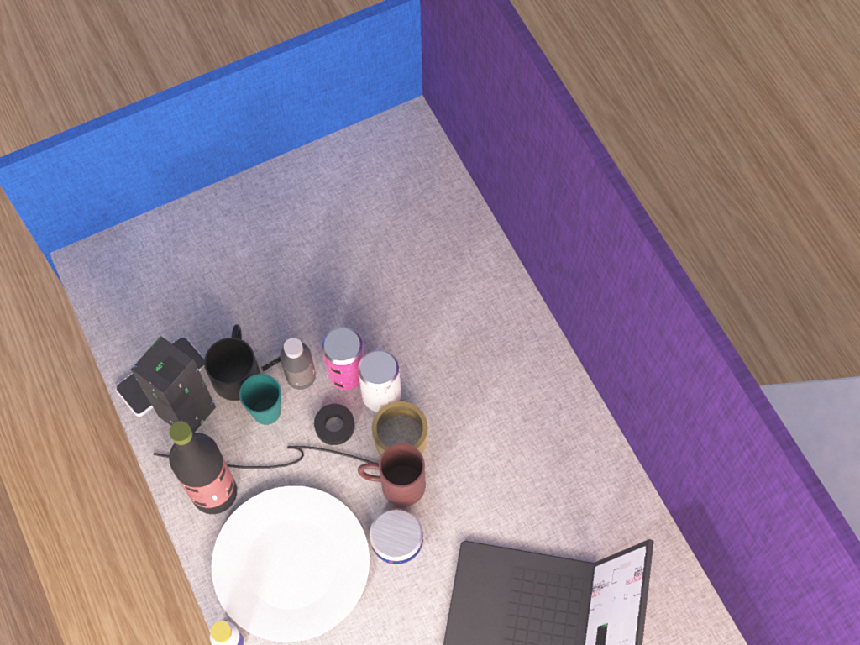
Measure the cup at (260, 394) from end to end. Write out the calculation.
Real size ≈ 8.1 cm
Edge pixels: (260, 374), (260, 423)
Apparent size = 423 - 374 = 49 px
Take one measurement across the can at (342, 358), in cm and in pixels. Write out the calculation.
Real size ≈ 6.3 cm
Edge pixels: (325, 361), (364, 355)
Apparent size = sqrt((364 - 325)^2 + (361 - 355)^2) = 39 px
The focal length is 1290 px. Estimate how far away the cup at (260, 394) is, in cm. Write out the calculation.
Distance from the camera = focal length * real size / apparent size = 1290 * 8.1 / 49 = 213.2 cm
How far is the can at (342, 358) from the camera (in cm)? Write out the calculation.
Distance from the camera = focal length * real size / apparent size = 1290 * 6.3 / 39 = 208.4 cm
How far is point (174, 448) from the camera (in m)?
1.92
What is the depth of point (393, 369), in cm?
206.9
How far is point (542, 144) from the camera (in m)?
1.89
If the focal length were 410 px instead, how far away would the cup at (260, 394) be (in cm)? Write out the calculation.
Distance from the camera = focal length * real size / apparent size = 410 * 8.1 / 49 = 67.8 cm
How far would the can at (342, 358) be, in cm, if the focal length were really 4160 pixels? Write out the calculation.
Distance from the camera = focal length * real size / apparent size = 4160 * 6.3 / 39 = 672.0 cm
